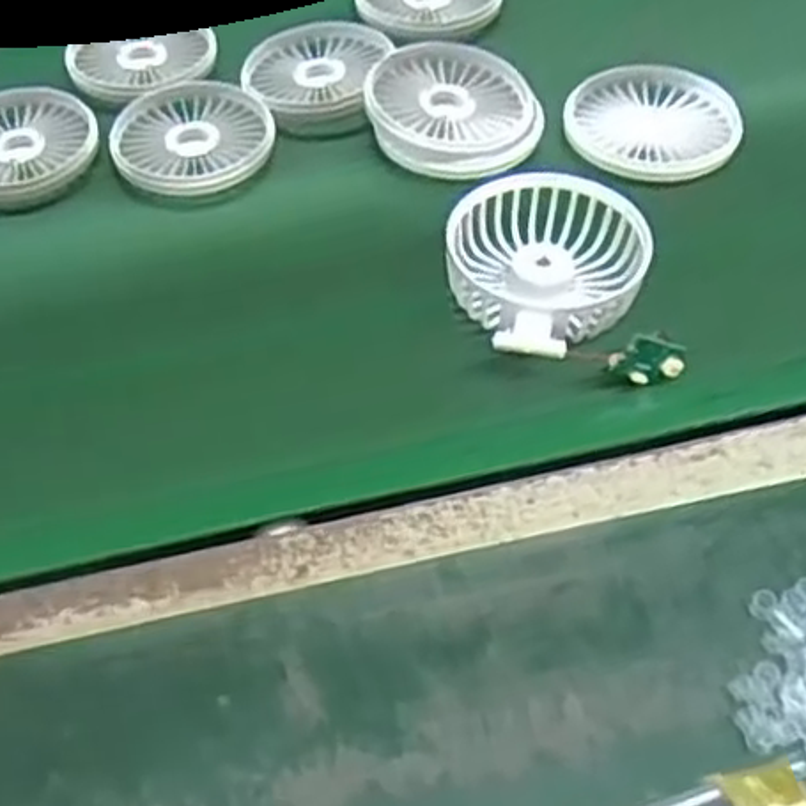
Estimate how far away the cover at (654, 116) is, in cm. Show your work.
Endpoints: (563, 123), (743, 123)
Actual size: about 9.5 cm
Apparent size = 743 - 563 = 180 px
Focal length: about 1100 px
Depth = focal length * actual size / apparent size = 1100 * 9.5 / 180 = 58.1 cm
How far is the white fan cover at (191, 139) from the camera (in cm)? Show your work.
Endpoints: (107, 139), (275, 139)
Actual size: about 9.1 cm
Apparent size = 275 - 107 = 168 px
Depth = focal length * actual size / apparent size = 1100 * 9.1 / 168 = 59.6 cm
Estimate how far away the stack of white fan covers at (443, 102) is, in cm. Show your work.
Endpoints: (365, 110), (543, 111)
Actual size: about 9.4 cm
Apparent size = sqrt((543 - 365)^2 + (111 - 110)^2) = 178 px
Depth = focal length * actual size / apparent size = 1100 * 9.4 / 178 = 58.1 cm
